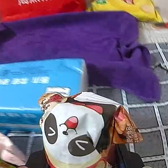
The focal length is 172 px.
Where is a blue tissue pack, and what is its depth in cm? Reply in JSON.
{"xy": [29, 92], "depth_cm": 19.1}
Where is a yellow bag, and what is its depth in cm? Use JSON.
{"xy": [126, 6], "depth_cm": 37.6}
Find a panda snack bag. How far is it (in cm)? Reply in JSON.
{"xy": [79, 142], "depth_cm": 7.6}
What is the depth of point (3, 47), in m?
0.378
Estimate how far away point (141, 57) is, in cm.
24.6
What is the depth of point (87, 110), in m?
0.085
